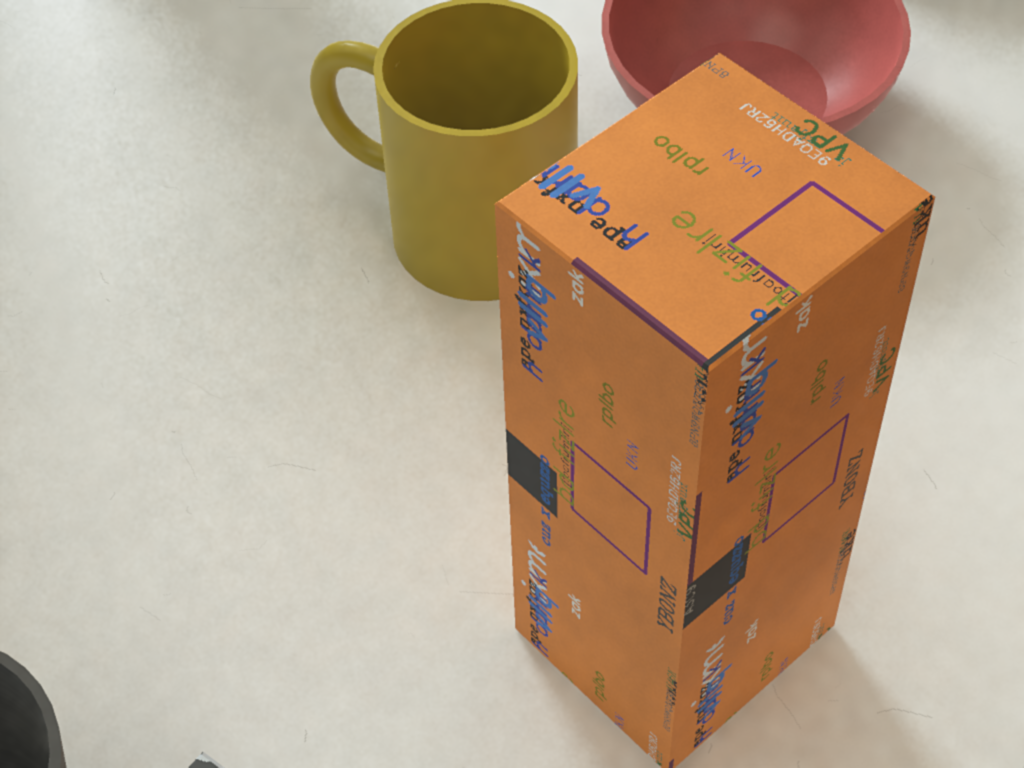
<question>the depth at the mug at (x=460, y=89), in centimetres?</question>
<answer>66.8cm</answer>
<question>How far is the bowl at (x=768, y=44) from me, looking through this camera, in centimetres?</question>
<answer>74.0cm</answer>
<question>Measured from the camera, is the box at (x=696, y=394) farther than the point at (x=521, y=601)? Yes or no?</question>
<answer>No</answer>
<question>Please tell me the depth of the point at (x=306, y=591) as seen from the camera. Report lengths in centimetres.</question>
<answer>58.5cm</answer>
